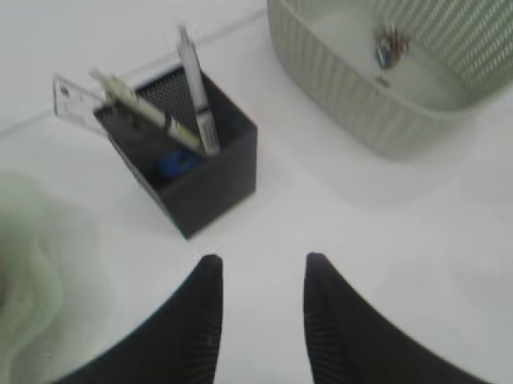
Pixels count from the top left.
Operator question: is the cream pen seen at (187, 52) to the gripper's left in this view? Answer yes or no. Yes.
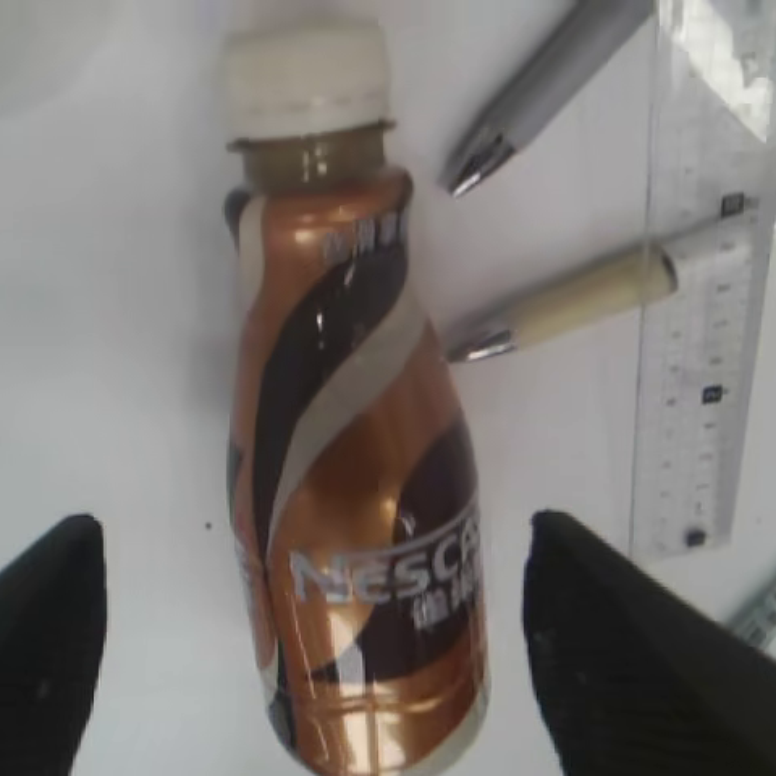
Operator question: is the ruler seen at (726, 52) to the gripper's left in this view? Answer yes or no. No.
